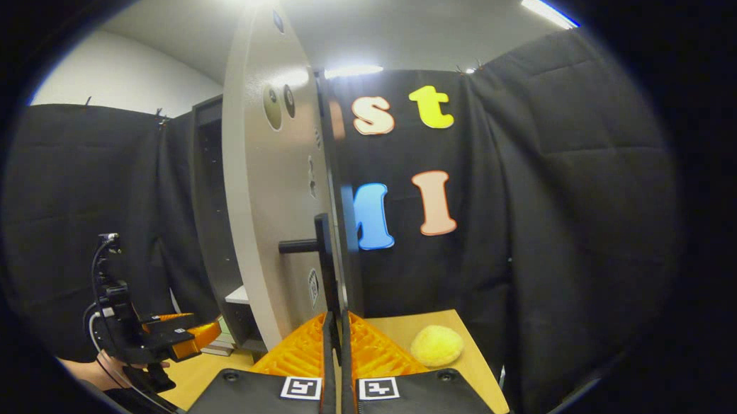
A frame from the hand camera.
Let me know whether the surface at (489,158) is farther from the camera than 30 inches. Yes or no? Yes.
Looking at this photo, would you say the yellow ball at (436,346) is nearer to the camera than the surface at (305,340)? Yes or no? No.
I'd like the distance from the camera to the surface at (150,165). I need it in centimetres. 81.6 centimetres.
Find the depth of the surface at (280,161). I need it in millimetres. 164 millimetres.
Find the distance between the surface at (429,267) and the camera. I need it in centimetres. 95.0 centimetres.
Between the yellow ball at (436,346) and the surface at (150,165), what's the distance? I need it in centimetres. 163.6 centimetres.
